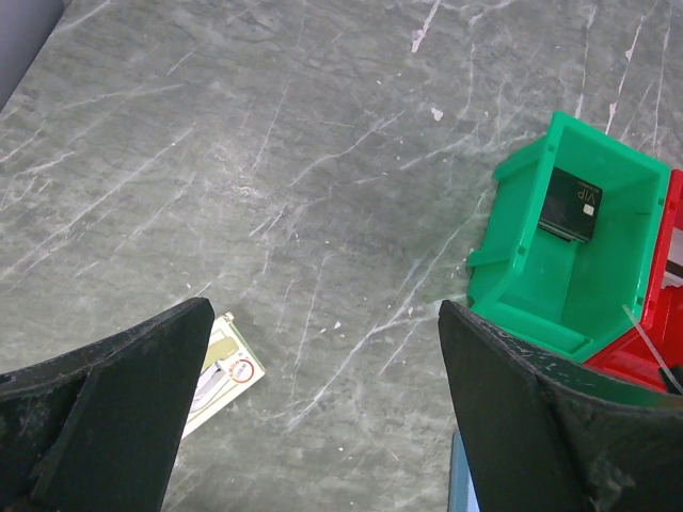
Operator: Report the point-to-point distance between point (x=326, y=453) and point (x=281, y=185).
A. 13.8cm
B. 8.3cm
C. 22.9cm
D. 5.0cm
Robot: C.
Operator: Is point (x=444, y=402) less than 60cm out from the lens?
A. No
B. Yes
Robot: B.
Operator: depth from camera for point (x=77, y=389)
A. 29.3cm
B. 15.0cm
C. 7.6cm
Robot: C.
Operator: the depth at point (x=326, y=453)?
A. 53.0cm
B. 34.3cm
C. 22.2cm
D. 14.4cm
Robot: B.
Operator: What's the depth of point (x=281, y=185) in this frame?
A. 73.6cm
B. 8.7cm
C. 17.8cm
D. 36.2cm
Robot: D.
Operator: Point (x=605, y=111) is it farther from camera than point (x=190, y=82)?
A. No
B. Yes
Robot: B.
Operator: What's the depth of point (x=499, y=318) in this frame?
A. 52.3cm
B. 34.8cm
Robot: B.
